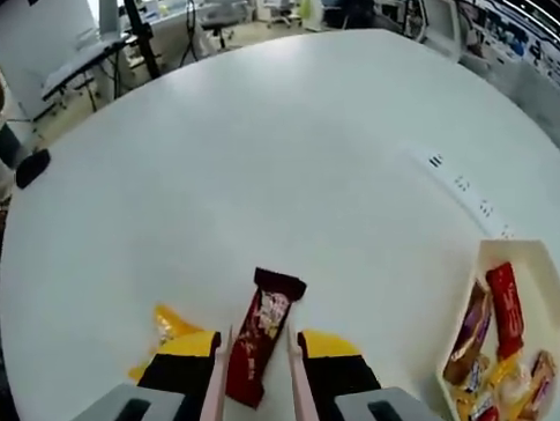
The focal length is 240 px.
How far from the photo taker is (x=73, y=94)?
8.381 ft

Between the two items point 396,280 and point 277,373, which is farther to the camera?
point 396,280

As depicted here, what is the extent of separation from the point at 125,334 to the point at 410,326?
0.23 m

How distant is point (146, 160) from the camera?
0.26 metres

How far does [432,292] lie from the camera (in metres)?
0.17

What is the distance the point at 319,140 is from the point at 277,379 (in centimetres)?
23.8

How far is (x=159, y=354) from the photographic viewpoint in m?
0.07

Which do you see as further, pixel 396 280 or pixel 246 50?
pixel 246 50

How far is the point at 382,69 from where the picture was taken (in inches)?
15.68

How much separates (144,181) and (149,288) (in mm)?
129

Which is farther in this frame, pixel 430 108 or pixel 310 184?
pixel 430 108

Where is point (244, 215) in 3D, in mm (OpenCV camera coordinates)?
(-31, 5, 213)

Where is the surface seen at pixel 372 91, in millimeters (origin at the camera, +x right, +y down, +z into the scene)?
(151, -189, 339)

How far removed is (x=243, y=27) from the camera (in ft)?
10.67

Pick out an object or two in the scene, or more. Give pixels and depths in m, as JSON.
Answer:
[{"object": "red snack bar", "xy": [259, 335], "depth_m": 0.144}]

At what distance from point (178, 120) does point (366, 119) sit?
258 millimetres

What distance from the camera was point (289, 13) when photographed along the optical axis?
10.148ft

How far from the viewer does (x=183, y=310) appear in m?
0.16
